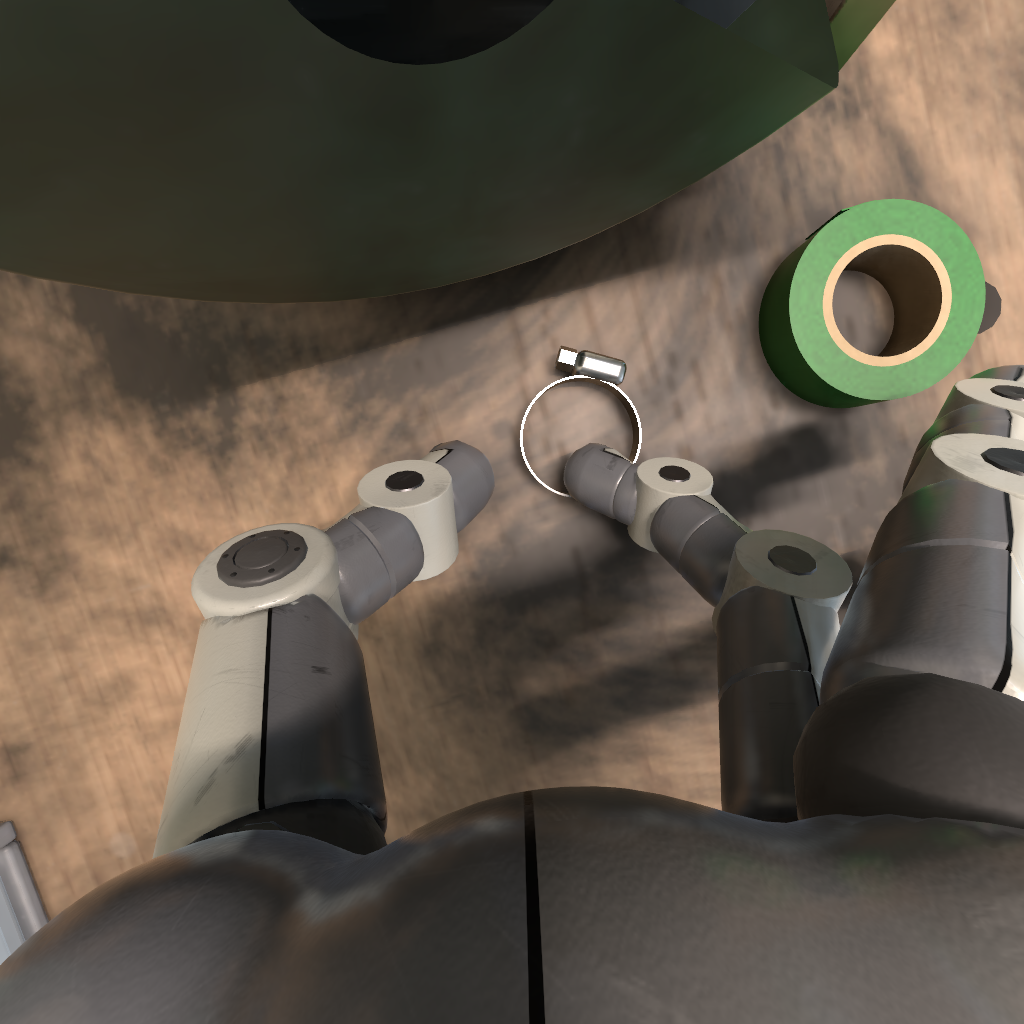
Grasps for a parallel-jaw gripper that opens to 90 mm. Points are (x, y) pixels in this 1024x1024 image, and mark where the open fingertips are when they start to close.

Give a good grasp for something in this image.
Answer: [[806, 199], [898, 427]]

